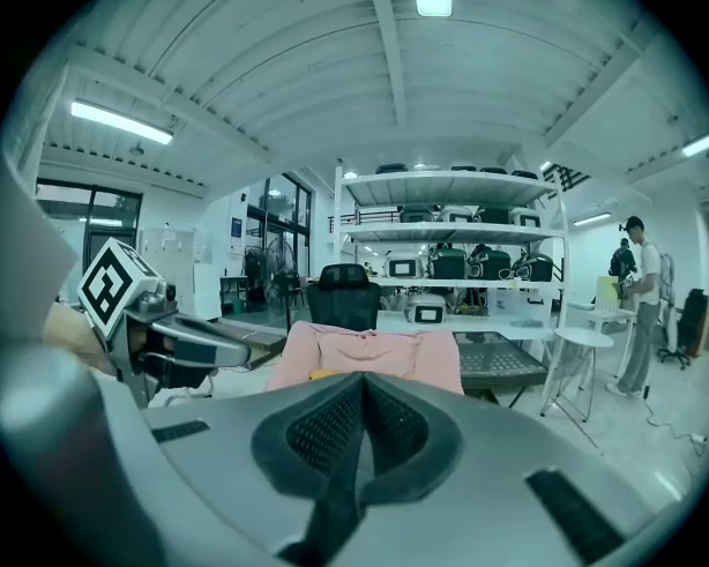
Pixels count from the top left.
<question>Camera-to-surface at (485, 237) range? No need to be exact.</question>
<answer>4 feet.</answer>
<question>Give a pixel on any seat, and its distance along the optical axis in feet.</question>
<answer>(371, 350), 2 feet</answer>
